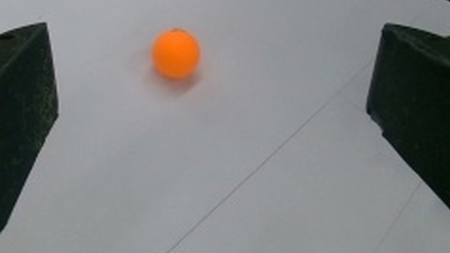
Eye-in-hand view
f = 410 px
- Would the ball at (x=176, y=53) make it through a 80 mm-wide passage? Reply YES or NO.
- YES
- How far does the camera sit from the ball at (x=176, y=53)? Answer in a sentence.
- The camera sees the ball at (x=176, y=53) at a depth of 325 mm.
